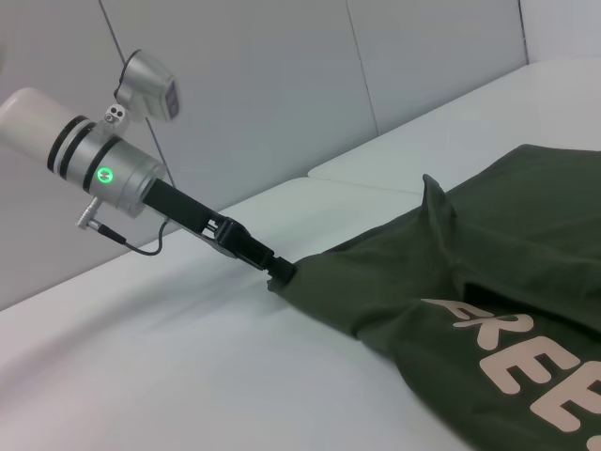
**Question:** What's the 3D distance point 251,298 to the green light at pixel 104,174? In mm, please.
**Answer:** 189 mm.

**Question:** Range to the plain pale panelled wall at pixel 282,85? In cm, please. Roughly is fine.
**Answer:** 94 cm.

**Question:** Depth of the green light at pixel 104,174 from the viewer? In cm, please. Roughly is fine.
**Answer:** 51 cm.

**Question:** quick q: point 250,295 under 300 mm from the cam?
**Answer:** No.

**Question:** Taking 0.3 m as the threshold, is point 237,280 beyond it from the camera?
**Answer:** Yes.

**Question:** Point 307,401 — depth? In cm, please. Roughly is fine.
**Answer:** 40 cm.

